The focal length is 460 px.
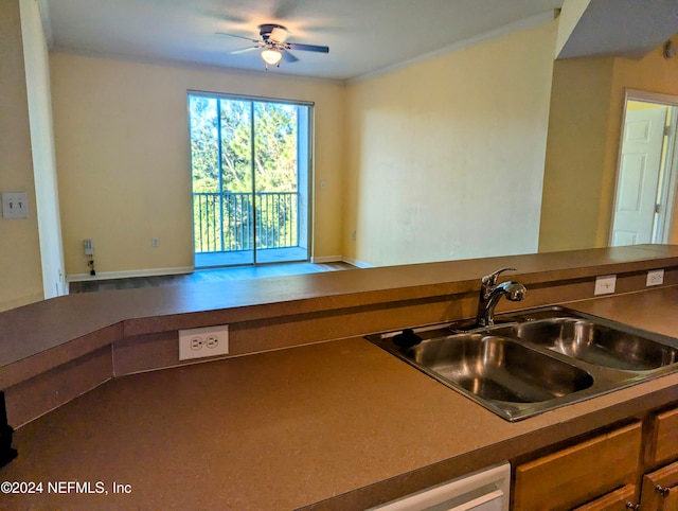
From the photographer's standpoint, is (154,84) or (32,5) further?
(154,84)

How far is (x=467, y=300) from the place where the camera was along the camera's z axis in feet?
5.41

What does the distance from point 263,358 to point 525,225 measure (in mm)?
3350

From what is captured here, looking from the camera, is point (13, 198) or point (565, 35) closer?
point (13, 198)

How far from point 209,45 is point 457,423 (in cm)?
487

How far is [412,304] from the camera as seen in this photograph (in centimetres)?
154

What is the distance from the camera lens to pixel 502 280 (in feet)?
5.59

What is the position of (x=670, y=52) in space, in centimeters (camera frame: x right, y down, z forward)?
(289, -177, 398)

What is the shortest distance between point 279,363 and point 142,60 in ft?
17.5

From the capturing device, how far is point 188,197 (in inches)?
232

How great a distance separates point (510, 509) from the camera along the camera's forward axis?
945 millimetres

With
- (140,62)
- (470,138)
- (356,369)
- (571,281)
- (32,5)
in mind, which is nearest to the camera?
(356,369)

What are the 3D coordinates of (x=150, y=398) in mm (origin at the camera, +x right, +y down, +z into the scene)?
(-424, 321, 1026)

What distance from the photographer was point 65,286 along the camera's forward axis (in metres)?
4.91

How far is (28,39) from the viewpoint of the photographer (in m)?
2.69

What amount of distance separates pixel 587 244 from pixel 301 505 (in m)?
4.00

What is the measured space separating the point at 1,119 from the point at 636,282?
3.17 metres

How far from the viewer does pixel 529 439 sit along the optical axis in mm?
930

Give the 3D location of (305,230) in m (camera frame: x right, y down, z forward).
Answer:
(-0.51, -0.38, 6.91)

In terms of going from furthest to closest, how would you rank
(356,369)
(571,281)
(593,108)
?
1. (593,108)
2. (571,281)
3. (356,369)

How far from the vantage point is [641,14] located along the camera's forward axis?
3094mm

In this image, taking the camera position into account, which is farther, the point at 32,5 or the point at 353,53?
the point at 353,53

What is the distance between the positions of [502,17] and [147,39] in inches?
135
